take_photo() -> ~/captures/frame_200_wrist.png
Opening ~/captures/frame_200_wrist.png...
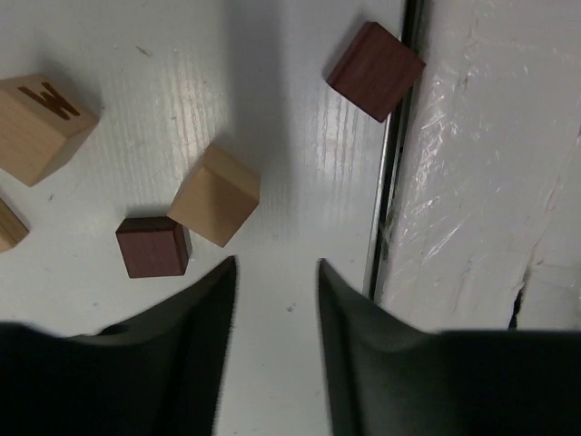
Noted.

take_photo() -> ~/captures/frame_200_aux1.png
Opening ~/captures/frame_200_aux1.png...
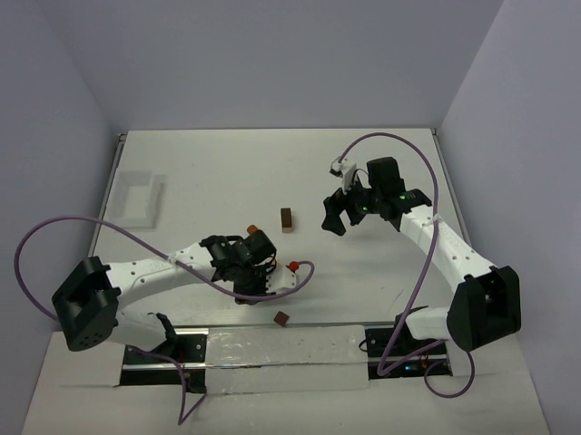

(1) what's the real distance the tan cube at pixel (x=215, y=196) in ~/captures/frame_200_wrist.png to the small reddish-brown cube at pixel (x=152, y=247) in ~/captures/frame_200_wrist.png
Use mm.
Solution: about 53 mm
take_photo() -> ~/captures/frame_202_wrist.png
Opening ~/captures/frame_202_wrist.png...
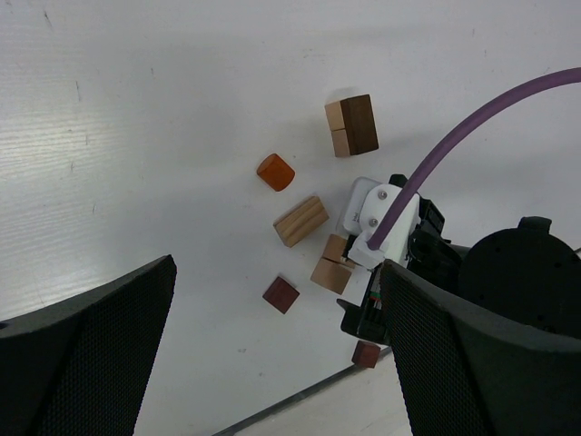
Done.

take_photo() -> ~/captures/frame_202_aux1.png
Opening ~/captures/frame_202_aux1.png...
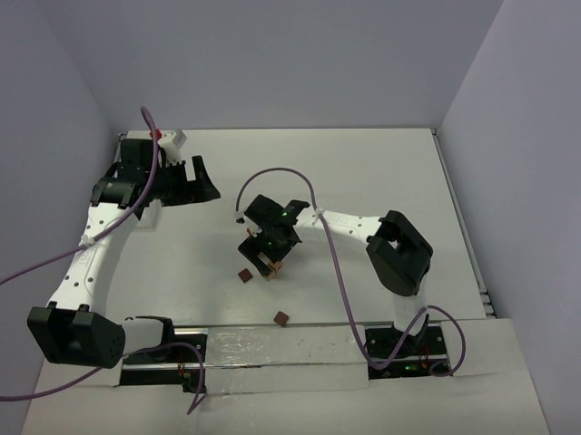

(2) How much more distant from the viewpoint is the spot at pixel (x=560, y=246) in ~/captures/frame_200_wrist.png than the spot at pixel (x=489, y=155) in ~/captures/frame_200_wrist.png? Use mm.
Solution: about 38 mm
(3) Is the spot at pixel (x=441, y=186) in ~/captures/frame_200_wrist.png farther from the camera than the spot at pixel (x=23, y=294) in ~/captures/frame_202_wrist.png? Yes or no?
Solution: no
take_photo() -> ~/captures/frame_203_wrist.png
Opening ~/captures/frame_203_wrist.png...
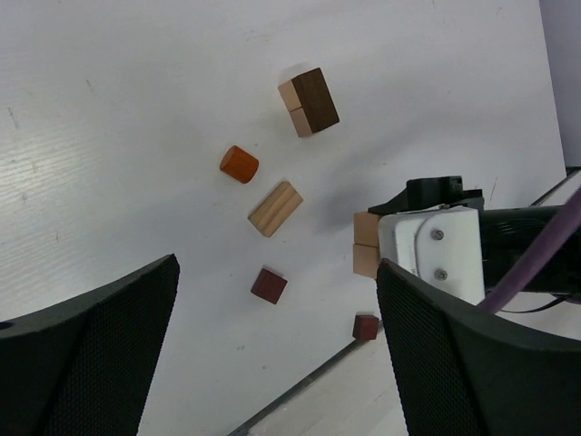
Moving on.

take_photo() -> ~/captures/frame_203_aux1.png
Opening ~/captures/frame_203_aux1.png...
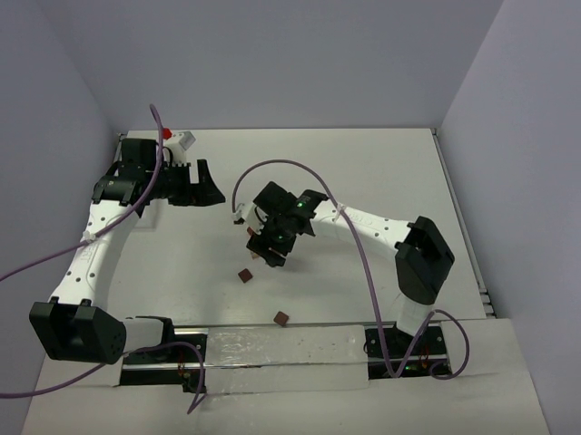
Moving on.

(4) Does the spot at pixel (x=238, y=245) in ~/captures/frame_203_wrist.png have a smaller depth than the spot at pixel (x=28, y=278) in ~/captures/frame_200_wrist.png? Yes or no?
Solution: no
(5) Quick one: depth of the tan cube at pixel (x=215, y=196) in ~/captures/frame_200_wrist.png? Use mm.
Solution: about 152 mm
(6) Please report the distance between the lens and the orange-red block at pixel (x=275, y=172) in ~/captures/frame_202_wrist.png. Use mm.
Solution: about 363 mm
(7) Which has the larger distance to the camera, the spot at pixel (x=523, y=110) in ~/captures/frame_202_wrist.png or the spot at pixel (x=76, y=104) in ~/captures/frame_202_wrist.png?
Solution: the spot at pixel (x=523, y=110) in ~/captures/frame_202_wrist.png
